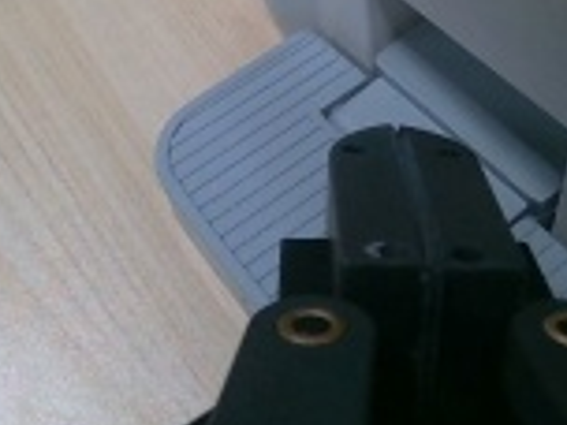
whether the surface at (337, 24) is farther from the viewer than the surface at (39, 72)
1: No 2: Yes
1: No
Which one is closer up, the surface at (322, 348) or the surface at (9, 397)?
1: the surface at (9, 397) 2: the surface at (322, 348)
2: the surface at (322, 348)
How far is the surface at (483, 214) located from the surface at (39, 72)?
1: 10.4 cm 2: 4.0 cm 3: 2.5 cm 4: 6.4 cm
1: 10.4 cm
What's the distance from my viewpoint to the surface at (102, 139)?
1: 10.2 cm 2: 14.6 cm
2: 14.6 cm
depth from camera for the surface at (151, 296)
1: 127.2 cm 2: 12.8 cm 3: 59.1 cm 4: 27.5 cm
2: 12.8 cm
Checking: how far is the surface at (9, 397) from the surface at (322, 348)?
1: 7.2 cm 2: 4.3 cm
1: 7.2 cm
